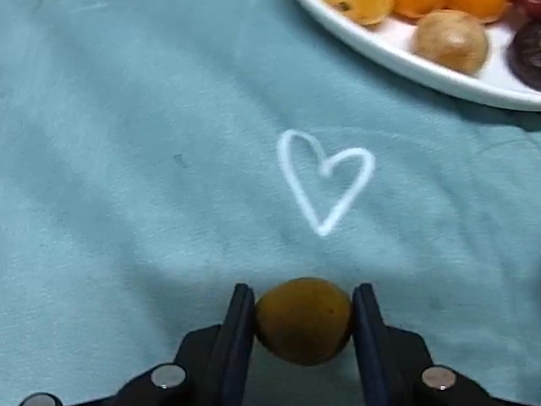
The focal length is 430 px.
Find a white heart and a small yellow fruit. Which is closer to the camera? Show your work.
White heart: pixel (326, 177), depth ~ 18.5 cm
Small yellow fruit: pixel (302, 320), depth ~ 10.7 cm
Comparison: 10.7 < 18.5
Closer: small yellow fruit
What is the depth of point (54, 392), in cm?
12.8
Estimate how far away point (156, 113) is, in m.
0.192
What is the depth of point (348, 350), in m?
0.150
